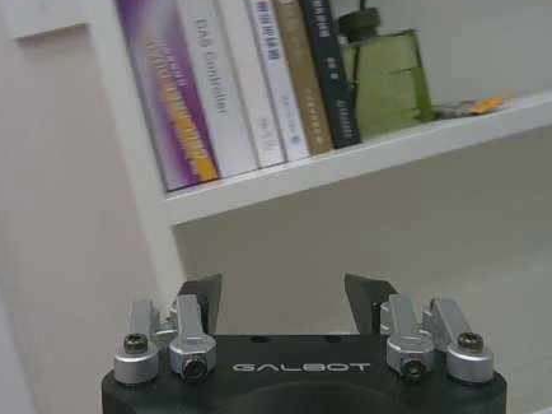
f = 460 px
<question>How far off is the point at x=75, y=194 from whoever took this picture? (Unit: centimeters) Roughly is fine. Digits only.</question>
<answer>52</answer>
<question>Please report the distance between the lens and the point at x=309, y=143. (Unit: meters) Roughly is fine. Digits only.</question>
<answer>0.38</answer>
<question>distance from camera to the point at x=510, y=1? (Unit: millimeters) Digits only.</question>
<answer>613</answer>
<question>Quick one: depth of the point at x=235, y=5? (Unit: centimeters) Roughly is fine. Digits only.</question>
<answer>35</answer>
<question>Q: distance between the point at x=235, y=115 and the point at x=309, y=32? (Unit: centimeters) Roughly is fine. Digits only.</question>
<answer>9</answer>
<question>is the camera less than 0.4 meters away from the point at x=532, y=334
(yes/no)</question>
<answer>no</answer>
